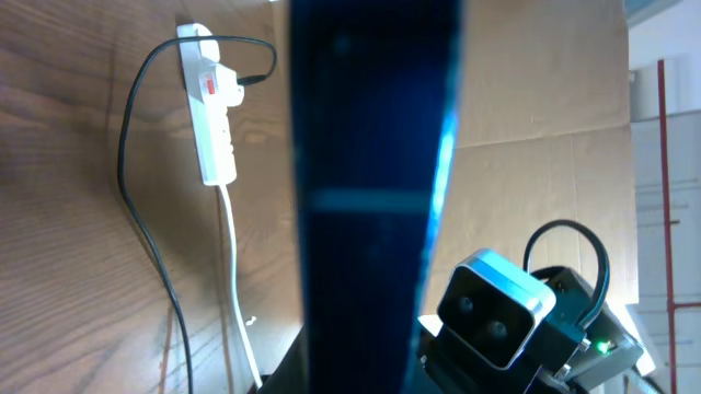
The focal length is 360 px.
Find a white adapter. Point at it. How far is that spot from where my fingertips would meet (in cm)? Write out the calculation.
Where the fingertips would meet: pixel (350, 323), depth ≈ 9.5 cm
White adapter: pixel (215, 91), depth ≈ 44.6 cm
Ahead = object depth − fingertip depth = 44.6 − 9.5 = 35.1 cm
Right of the fingertips ≈ -17.4 cm
Down from the fingertips ≈ -16.7 cm
Distance = √(ahead² + right² + down²) = √(35.1² + (-17.4)² + (-16.7)²) = 42.6 cm
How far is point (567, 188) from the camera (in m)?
0.814
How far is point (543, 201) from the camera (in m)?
0.826
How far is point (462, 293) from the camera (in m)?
0.170
